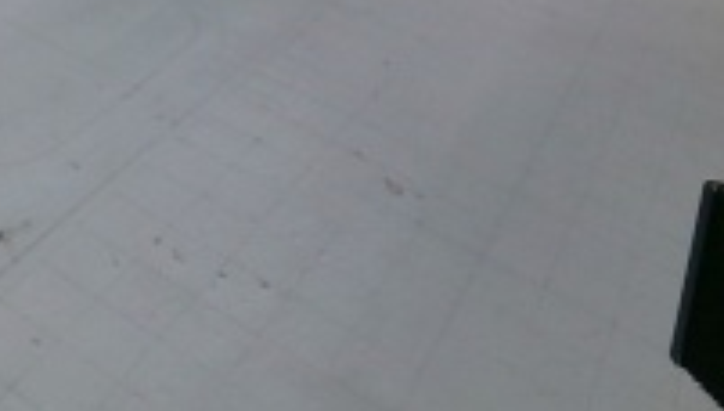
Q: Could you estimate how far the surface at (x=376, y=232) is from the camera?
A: Roughly 28.8 cm.
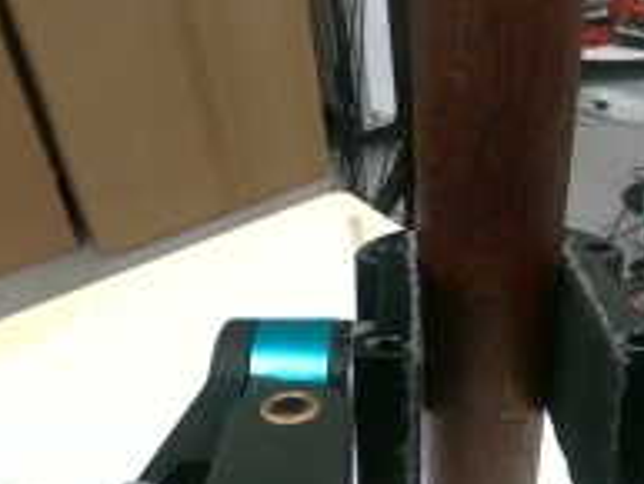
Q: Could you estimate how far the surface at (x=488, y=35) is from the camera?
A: Roughly 7.5 cm.
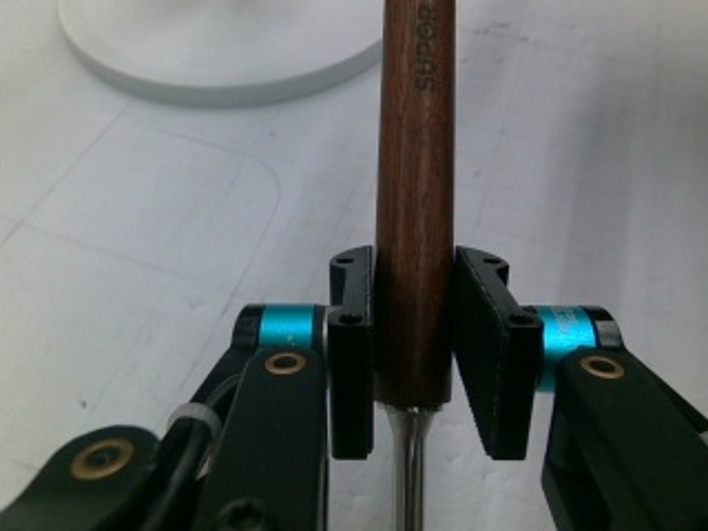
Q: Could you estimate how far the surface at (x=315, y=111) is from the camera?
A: Roughly 23.8 cm.
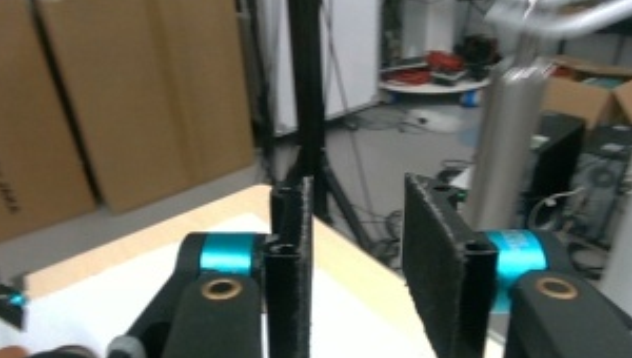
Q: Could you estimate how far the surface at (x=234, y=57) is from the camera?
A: Roughly 213.2 cm.
